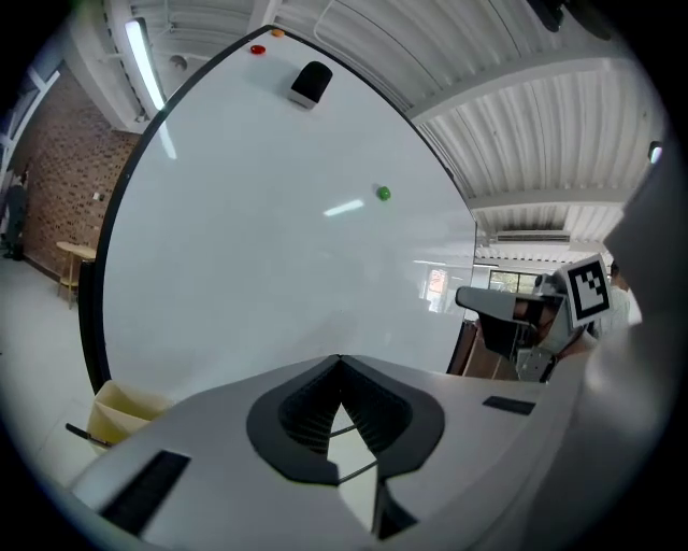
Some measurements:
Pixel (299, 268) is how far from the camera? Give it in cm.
~24.0 cm.

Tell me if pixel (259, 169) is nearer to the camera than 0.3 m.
Yep.

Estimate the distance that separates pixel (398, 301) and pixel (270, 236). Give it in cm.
~31.7 cm.

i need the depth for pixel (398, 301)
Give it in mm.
~383 mm.

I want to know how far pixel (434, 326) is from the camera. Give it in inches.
~21.0 in.

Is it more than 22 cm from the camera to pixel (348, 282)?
Yep.

